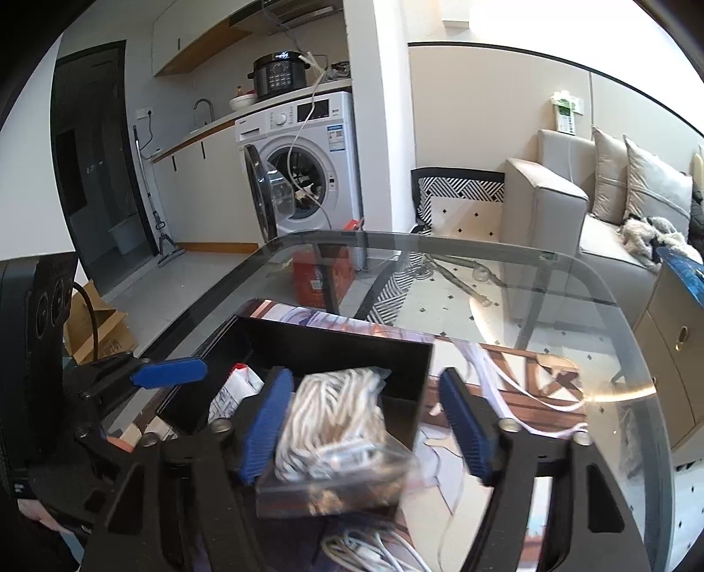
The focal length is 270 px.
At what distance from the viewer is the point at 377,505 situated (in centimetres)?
9.9

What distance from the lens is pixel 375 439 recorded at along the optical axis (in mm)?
123

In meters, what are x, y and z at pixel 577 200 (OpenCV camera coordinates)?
(0.617, -0.302, 0.560)

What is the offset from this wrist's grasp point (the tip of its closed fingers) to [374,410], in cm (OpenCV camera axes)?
(0.4, 2.3, 1.6)

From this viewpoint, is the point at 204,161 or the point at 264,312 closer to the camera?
the point at 264,312

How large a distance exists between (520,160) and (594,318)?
3.945ft

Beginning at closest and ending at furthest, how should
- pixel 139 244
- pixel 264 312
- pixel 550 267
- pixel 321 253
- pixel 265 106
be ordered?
pixel 264 312, pixel 550 267, pixel 321 253, pixel 265 106, pixel 139 244

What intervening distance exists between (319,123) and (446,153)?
759 millimetres

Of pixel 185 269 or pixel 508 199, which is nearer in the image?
pixel 508 199

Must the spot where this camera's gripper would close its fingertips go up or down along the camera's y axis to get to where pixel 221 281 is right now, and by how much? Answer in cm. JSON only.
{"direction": "up", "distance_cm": 7.9}

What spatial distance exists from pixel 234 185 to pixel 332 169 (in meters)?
0.726

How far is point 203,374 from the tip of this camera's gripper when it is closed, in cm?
13.2

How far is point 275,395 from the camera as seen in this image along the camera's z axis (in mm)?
93

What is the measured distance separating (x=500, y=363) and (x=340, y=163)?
1003 millimetres

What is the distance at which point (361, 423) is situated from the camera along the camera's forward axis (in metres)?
0.132

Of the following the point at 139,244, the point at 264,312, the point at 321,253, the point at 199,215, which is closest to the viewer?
the point at 264,312

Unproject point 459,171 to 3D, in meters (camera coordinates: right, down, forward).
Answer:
(0.521, -0.737, 1.305)

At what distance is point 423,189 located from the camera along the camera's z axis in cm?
142.8

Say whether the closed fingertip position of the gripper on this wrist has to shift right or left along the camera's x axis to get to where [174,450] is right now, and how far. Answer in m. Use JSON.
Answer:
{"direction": "left", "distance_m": 0.062}

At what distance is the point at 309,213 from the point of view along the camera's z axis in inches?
45.79

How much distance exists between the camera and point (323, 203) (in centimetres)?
112.3

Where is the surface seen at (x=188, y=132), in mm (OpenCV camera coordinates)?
(-1546, -1510, 1617)

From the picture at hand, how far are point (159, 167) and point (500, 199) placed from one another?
95.50 inches

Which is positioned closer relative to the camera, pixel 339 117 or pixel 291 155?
pixel 339 117

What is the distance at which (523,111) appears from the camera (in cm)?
95.8

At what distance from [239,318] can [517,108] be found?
1.566 meters

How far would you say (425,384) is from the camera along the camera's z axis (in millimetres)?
153
